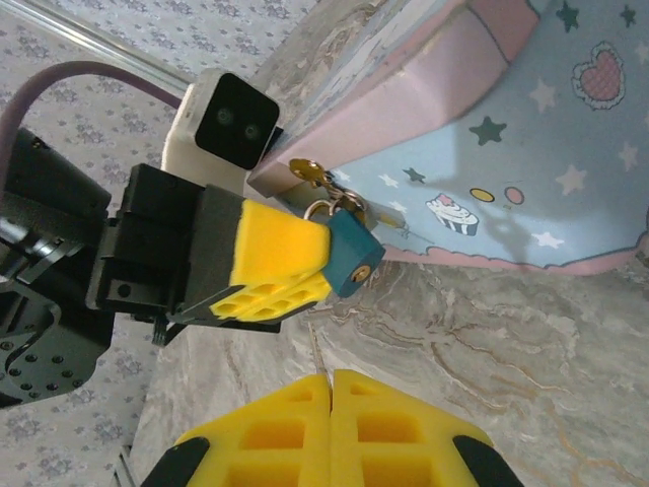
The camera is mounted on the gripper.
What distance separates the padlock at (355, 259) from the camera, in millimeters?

About 140 millimeters.

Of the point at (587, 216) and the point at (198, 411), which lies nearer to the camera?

The point at (587, 216).

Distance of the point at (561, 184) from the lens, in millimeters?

About 88 millimeters.

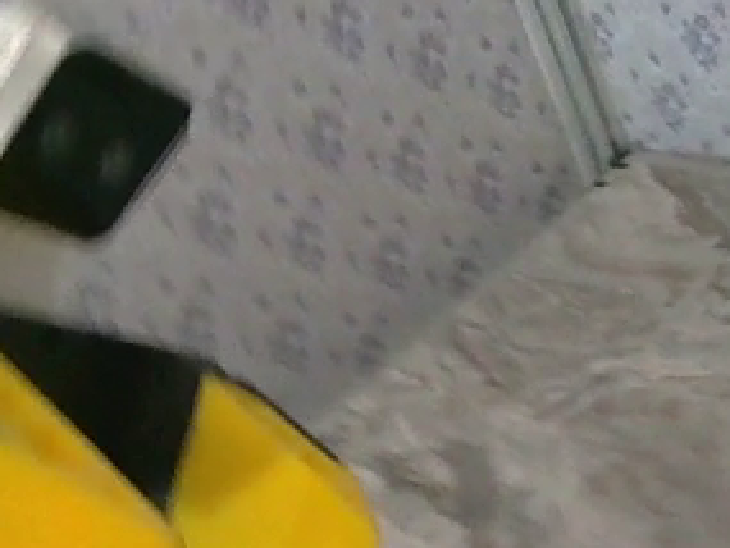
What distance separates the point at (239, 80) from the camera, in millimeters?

About 774 millimeters.

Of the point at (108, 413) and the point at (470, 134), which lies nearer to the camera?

The point at (108, 413).

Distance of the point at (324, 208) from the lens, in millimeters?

About 836 millimeters.

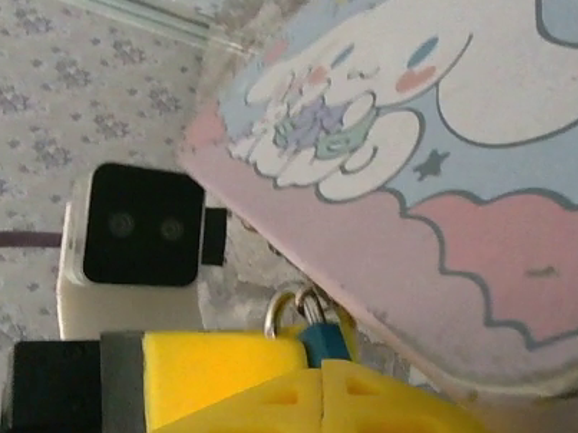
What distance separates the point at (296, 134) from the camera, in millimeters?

About 123 millimeters.

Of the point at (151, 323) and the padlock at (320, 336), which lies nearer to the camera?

The padlock at (320, 336).

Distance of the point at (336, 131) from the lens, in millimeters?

About 108 millimeters.

